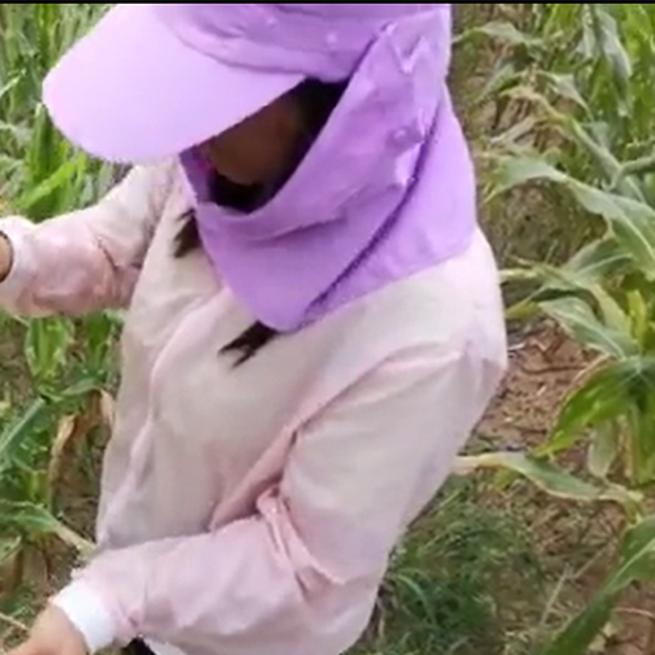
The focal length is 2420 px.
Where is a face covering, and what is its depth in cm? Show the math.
Pixel: (353, 190)
Edge pixels: (245, 306), (448, 19)
Size in the image = sqrt((448 - 245)**2 + (306 - 19)**2) = 352 px
True size ~ 30.8 cm
Distance = focal length * true size / size in the image = 2420 * 30.8 / 352 = 211.8 cm
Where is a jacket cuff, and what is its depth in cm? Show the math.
Pixel: (16, 265)
Edge pixels: (1, 306), (20, 218)
Size in the image = sqrt((20 - 1)**2 + (306 - 218)**2) = 90 px
True size ~ 9.3 cm
Distance = focal length * true size / size in the image = 2420 * 9.3 / 90 = 250.1 cm
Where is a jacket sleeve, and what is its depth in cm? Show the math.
Pixel: (299, 527)
Edge pixels: (94, 650), (501, 373)
Size in the image = sqrt((501 - 94)**2 + (650 - 373)**2) = 492 px
True size ~ 45.7 cm
Distance = focal length * true size / size in the image = 2420 * 45.7 / 492 = 224.8 cm
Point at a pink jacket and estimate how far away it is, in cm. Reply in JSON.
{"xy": [252, 440], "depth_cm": 226.7}
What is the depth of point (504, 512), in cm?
349.3
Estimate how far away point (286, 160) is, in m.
2.047
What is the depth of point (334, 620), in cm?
231.7
